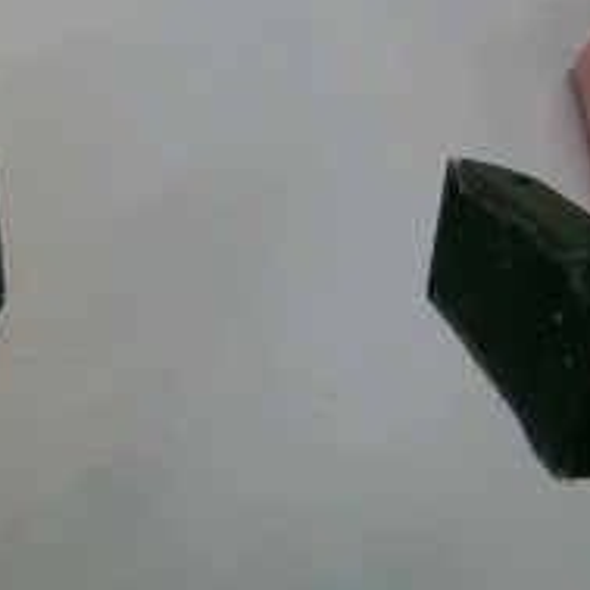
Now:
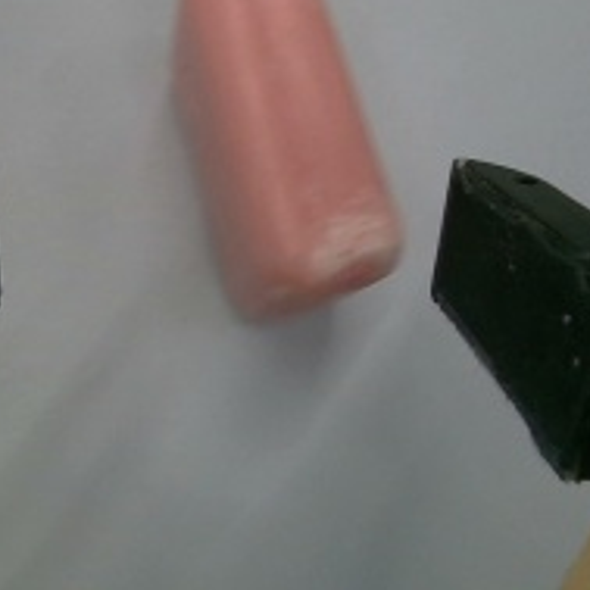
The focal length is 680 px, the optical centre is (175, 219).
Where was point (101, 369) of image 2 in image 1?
hidden
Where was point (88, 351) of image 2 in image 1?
hidden
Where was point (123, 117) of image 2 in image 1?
[538, 85]
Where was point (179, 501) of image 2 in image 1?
hidden
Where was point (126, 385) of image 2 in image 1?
hidden
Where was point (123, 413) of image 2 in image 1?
hidden
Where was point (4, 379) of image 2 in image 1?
hidden
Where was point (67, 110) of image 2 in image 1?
[499, 71]
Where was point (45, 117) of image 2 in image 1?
[484, 71]
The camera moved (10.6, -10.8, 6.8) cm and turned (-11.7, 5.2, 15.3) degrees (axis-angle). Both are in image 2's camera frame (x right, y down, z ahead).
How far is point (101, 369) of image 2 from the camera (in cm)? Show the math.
Match in image 1: hidden, so can't triangulate
Depth ≈ 16.8 cm
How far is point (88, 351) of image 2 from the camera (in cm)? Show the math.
Match in image 1: hidden, so can't triangulate
Depth ≈ 16.9 cm
